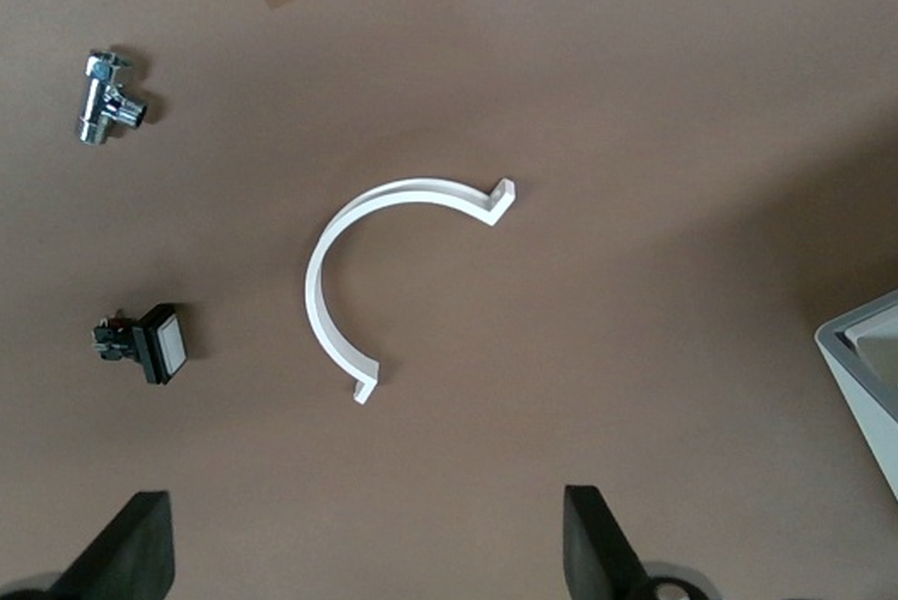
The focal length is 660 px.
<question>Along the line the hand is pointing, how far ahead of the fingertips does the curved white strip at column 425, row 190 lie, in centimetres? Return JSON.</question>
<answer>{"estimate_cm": 27.5}</answer>
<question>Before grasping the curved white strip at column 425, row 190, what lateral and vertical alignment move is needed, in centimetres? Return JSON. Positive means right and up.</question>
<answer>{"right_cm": 1.8, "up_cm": 7.7}</answer>
